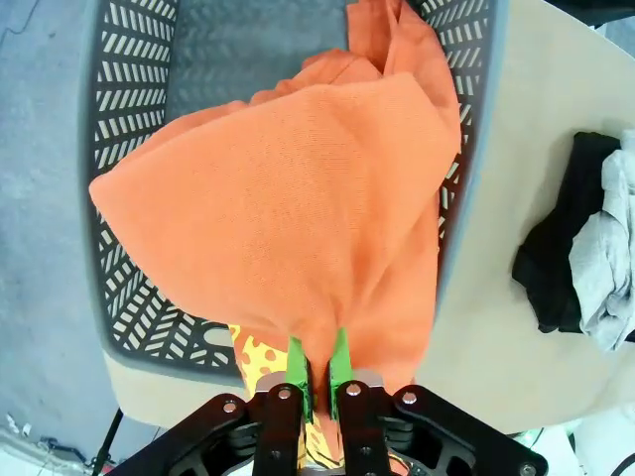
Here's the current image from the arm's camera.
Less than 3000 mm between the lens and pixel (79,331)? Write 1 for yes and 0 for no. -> 1
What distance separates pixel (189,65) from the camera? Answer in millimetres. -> 259 mm, roughly.
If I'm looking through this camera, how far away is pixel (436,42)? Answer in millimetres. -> About 207 mm from the camera.
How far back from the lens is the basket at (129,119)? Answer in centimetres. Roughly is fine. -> 21 cm, roughly.
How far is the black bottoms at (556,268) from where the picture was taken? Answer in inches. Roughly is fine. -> Close to 12 in.
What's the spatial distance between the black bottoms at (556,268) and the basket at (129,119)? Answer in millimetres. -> My estimate is 388 mm.
